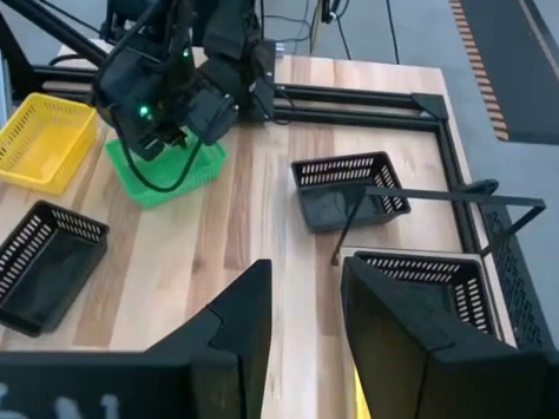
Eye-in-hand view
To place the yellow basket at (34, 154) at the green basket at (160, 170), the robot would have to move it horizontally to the right in the image.
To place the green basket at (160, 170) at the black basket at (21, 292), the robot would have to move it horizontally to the left in the image.
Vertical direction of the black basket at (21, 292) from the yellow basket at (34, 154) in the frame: down
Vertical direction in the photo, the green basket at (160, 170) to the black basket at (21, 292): down.
